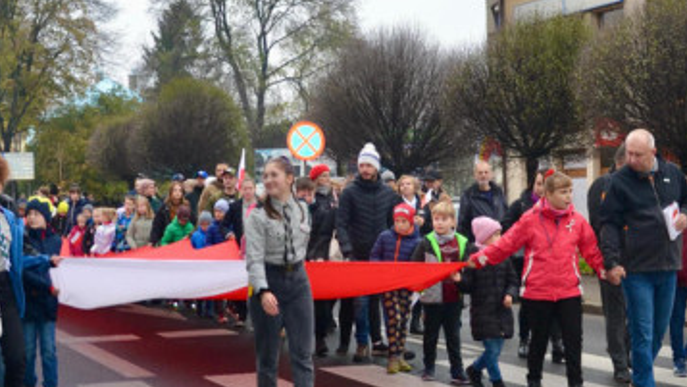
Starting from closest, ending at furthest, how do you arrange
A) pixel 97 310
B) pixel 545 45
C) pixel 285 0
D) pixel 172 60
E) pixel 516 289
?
pixel 516 289 → pixel 97 310 → pixel 545 45 → pixel 285 0 → pixel 172 60

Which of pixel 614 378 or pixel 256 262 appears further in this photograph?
pixel 614 378

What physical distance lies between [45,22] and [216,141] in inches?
368

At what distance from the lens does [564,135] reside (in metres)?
24.4

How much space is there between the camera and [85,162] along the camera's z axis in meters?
64.4

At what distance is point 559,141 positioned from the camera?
80.2 feet

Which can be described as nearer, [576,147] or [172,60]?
[576,147]

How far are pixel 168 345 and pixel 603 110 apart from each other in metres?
10.7

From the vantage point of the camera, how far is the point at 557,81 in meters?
23.8

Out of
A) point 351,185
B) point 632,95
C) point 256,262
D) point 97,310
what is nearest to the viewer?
point 256,262

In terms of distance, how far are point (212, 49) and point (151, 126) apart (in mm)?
5749

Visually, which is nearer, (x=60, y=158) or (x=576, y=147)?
(x=576, y=147)

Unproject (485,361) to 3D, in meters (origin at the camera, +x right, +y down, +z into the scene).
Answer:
(1.17, 1.38, 9.16)

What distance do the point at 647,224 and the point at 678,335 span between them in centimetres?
205

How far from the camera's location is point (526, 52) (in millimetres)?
23923

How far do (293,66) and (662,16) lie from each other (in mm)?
37147

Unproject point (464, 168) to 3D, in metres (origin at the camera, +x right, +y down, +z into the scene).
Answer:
(4.31, -0.88, 40.13)

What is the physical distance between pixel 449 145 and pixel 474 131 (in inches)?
283

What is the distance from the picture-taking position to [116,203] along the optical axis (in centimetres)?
6292

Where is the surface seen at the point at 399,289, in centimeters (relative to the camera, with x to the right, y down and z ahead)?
(50, 86, 997)

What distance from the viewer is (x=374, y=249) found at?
10.7 meters

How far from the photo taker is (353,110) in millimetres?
32316

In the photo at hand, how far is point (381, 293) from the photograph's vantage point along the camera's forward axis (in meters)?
10.7
